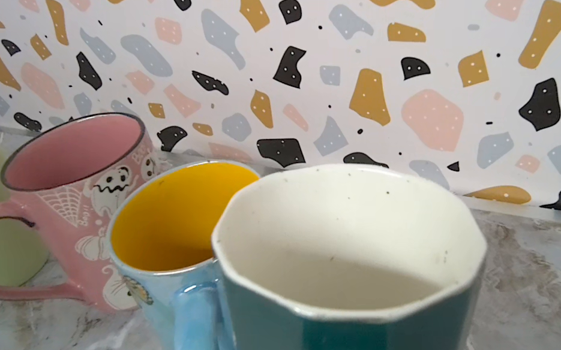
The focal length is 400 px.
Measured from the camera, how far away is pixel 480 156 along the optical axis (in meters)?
0.355

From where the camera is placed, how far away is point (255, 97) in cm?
44.0

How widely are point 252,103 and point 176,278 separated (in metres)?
0.279

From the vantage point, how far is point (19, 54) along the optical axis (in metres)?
0.567

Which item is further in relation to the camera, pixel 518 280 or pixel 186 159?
pixel 186 159

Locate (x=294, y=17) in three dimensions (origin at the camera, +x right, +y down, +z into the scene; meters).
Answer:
(0.015, -0.135, 0.370)

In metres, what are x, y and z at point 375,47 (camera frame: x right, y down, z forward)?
(0.086, -0.106, 0.348)

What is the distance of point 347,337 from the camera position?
0.297 ft

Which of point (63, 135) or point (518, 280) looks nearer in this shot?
point (518, 280)

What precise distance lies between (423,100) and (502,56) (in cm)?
7.6

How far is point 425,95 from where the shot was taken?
1.153 ft

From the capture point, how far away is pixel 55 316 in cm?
34.9

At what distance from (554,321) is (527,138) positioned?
0.494 feet

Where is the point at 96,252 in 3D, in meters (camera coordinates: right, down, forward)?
(-0.118, 0.048, 0.293)

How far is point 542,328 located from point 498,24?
0.212 metres

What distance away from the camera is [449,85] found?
0.336 meters

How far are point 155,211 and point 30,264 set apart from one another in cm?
19.6

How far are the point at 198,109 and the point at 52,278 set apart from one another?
0.210m

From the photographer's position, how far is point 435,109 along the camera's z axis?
35.3 centimetres

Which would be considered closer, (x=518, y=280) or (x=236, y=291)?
(x=236, y=291)

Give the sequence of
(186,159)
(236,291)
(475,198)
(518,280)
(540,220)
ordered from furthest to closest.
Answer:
(186,159), (475,198), (540,220), (518,280), (236,291)

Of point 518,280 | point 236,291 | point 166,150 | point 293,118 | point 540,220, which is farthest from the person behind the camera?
point 166,150

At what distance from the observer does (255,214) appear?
0.475 feet
